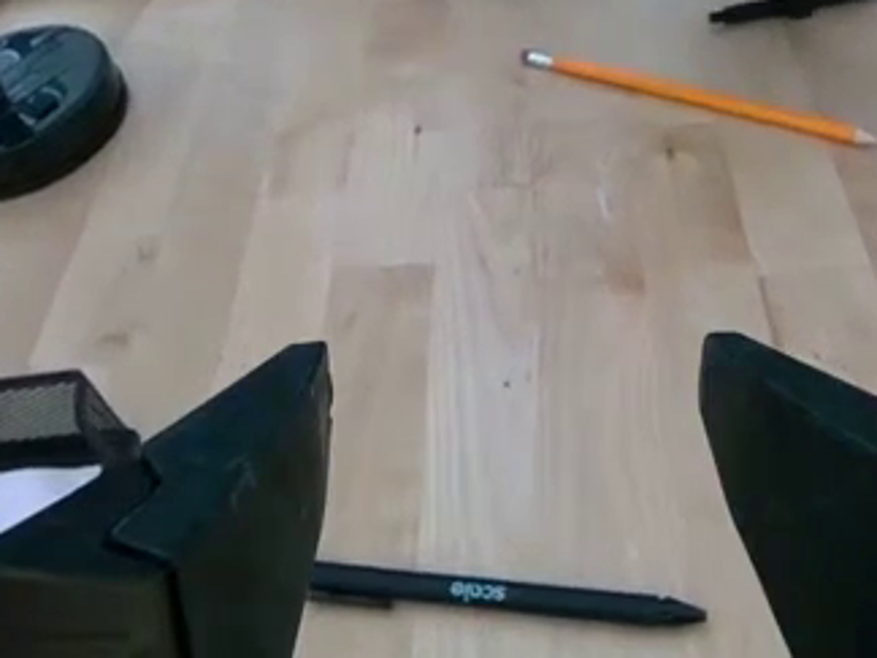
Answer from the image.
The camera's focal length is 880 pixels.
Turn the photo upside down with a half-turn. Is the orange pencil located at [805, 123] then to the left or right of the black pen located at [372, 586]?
left
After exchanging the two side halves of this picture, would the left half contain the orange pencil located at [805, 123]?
yes
